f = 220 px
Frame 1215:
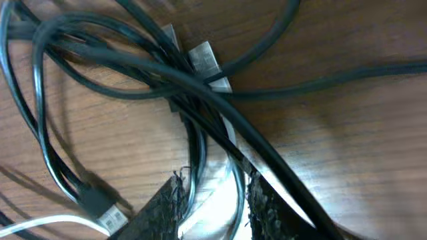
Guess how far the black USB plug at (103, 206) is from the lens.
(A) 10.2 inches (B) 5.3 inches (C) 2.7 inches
B
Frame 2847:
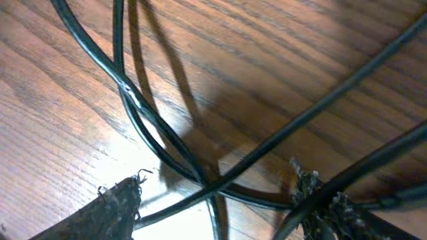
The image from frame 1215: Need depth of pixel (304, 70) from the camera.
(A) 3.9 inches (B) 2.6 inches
A
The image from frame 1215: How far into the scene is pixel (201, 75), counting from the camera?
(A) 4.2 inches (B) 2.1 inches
A
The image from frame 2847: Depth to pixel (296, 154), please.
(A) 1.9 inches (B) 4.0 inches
B
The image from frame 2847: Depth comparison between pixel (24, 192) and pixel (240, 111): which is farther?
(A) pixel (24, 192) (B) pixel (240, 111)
A
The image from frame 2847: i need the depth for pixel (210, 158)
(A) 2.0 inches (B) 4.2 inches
B
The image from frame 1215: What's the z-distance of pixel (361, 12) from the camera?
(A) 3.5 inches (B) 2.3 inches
A
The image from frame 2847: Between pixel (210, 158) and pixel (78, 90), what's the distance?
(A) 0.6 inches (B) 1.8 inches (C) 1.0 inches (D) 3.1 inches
D
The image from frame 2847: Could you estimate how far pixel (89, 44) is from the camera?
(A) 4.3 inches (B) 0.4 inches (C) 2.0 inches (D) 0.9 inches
A
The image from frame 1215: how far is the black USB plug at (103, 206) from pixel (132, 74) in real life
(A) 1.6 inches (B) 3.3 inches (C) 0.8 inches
B
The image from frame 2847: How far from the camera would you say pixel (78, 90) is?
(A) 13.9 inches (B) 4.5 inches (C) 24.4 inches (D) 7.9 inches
B
